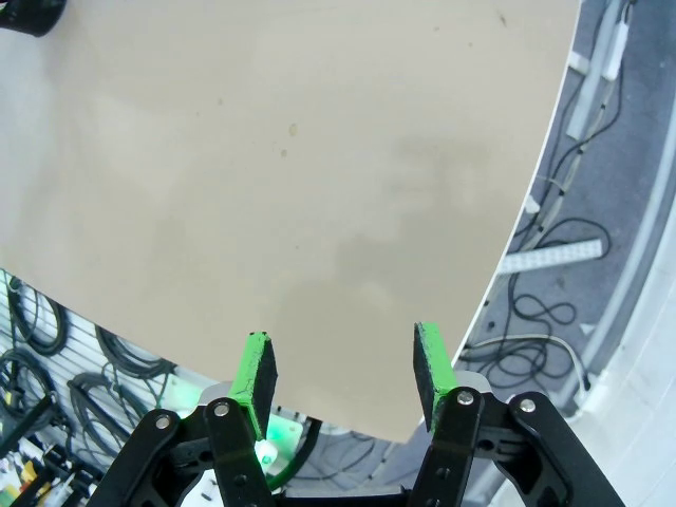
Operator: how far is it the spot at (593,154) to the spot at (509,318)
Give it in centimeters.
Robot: approx 67.4 cm
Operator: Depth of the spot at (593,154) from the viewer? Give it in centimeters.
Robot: I'd estimate 111.4 cm.
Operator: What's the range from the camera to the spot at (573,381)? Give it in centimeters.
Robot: It's roughly 132.2 cm from the lens.
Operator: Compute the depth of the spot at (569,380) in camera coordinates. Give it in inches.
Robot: Roughly 52.1 in.
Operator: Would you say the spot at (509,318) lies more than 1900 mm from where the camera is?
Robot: Nope
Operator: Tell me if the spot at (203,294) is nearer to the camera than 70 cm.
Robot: Yep
